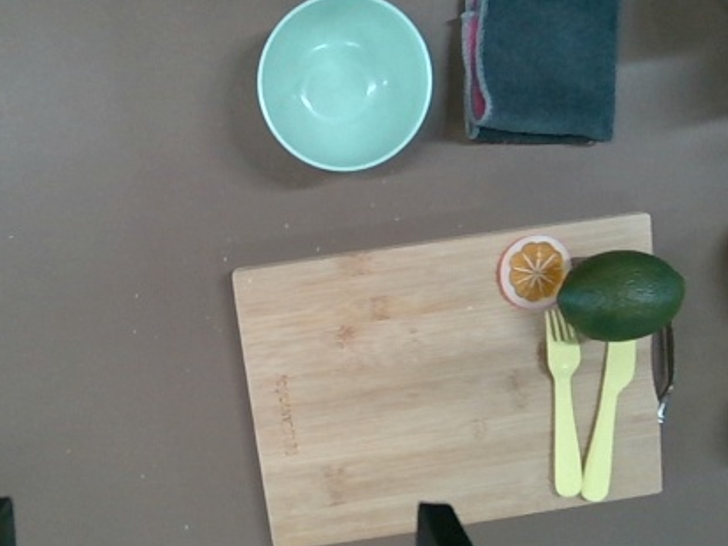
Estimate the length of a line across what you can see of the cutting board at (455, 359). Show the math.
Physical span ≈ 23.7 cm
Endpoints: (439, 242), (479, 521)
Span in the image = √((479 − 439)² + (521 − 242)²) = 282 px
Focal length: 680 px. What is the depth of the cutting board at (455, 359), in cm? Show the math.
Distance from the camera = focal length × physical span / span in the image = 680 × 23.7 / 282 = 57.1 cm
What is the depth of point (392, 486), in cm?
55.7
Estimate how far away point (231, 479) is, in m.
0.57
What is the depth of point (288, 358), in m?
0.54
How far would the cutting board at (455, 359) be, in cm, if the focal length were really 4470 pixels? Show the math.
Distance from the camera = focal length × physical span / span in the image = 4470 × 23.7 / 282 = 375.7 cm
